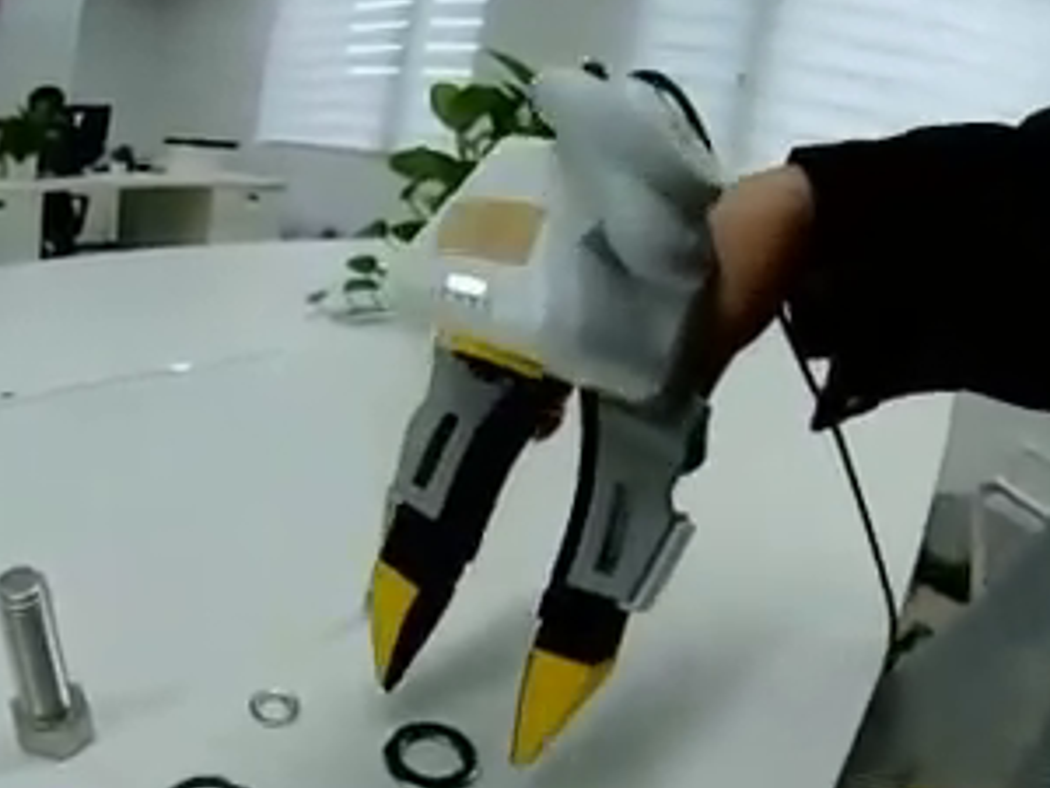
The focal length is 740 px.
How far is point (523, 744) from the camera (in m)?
0.229
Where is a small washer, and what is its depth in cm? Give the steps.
Position in the image: (411, 737)
Opposite edges: (386, 758), (477, 758)
Size in pixels = 477 - 386 = 91 px
Real size: about 3.4 cm
Depth = focal length * real size / size in pixels = 740 * 3.4 / 91 = 27.6 cm
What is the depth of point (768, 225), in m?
0.219
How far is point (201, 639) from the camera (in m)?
0.296
